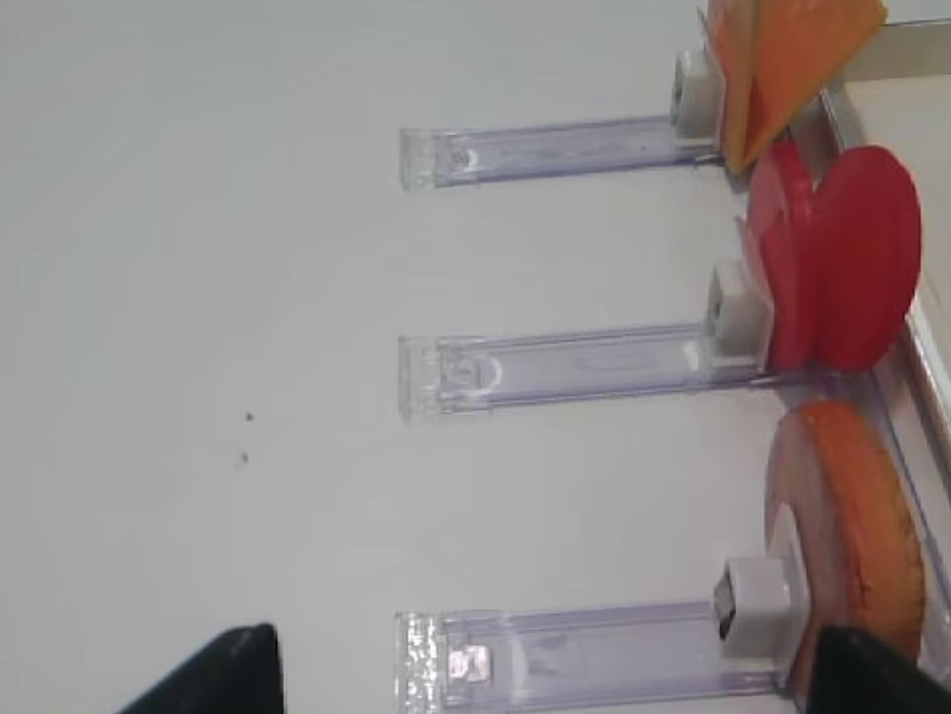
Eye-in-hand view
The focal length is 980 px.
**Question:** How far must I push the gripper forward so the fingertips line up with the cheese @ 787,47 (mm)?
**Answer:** 348 millimetres or so.

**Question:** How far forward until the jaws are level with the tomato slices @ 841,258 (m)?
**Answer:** Estimated 0.237 metres.

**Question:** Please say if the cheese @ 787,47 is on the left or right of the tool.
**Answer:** Right, I think.

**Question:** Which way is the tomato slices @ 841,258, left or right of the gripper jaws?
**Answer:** I'd say right.

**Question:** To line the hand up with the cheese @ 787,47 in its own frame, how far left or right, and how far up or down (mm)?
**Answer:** You'd move 108 millimetres right and 70 millimetres up.

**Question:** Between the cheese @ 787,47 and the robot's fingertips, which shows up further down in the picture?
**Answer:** The robot's fingertips are further down in the picture.

